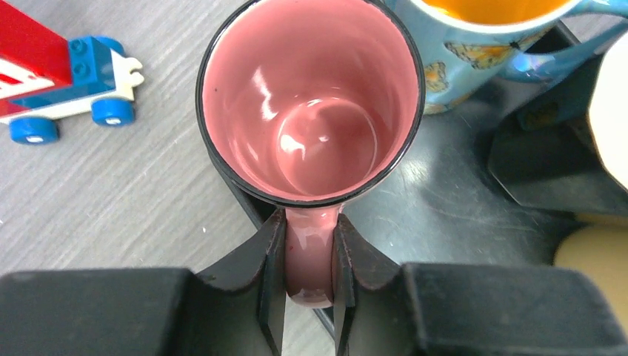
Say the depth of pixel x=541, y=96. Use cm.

I'd say 15.8cm.

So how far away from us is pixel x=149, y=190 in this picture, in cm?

Estimated at 24.2cm.

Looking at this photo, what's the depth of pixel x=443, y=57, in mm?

Roughly 141mm from the viewpoint.

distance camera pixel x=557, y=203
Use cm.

Looks like 16.0cm.

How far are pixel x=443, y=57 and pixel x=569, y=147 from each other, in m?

About 0.065m apart.

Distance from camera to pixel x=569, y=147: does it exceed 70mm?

yes

